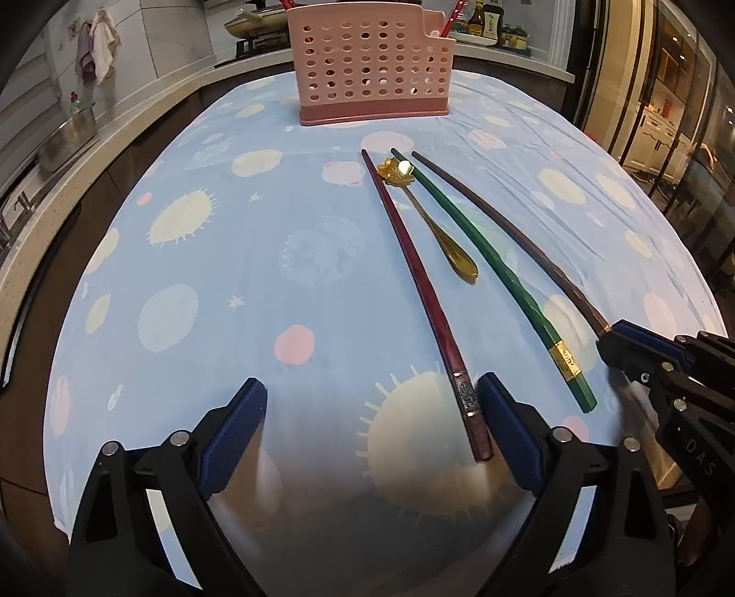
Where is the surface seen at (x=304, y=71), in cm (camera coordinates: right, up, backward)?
(-6.7, 23.5, -21.9)

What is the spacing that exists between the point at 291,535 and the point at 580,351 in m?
0.16

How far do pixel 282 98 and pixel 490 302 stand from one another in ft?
1.43

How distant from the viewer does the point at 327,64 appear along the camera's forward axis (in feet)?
0.71

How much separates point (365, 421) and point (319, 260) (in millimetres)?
89

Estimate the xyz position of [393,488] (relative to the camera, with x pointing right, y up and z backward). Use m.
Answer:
(0.010, -0.073, -0.090)

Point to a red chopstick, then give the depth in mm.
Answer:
(423, 284), 141 mm

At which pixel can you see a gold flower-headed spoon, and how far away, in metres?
(430,225), 0.167 metres

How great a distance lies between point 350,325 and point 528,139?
308 mm

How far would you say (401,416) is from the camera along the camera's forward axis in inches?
4.19

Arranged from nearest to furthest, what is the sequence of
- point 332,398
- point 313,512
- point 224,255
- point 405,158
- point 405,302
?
point 313,512 < point 332,398 < point 405,302 < point 224,255 < point 405,158

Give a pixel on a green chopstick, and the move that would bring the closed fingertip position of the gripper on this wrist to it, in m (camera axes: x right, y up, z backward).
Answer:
(487, 257), offset (0.068, 0.058, -0.020)

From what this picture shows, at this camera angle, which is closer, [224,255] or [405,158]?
[224,255]

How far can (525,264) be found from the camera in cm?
14.9

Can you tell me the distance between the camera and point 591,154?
262 mm

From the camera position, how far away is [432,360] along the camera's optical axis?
0.12 metres

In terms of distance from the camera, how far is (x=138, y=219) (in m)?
0.19

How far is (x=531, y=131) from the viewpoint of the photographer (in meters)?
0.28

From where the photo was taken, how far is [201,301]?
0.14 meters

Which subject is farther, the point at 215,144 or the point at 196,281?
the point at 215,144

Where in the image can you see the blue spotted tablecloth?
(257, 257)
